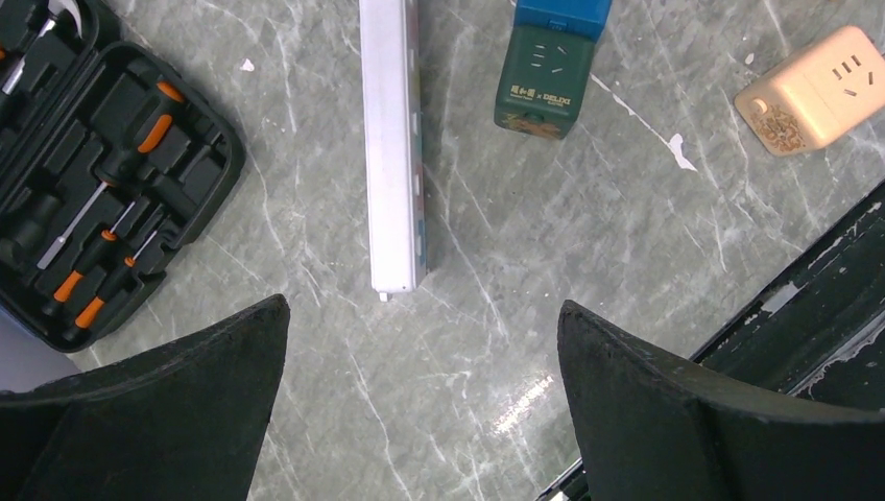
If the white power strip near (x=385, y=161) and the beige adapter near (x=818, y=94) traded places in a tray, with the white power strip near (x=385, y=161) moving to where the beige adapter near (x=818, y=94) is, which way in the image would the white power strip near (x=385, y=161) move, right or left? Answer: right
During a right-to-left gripper sweep in the camera's view, is the beige adapter near (x=818, y=94) reached after or before the gripper's present spot? Answer: before
If the arm on the image's right takes whichever of the two is further right, which does it take, the white power strip near (x=385, y=161) or the blue cube near (x=584, y=25)? Answer: the blue cube
Someone facing the camera is told to glance toward the blue cube near (x=584, y=25). With 12 o'clock straight ahead, should they glance nearer 3 o'clock or 9 o'clock? Answer: 9 o'clock
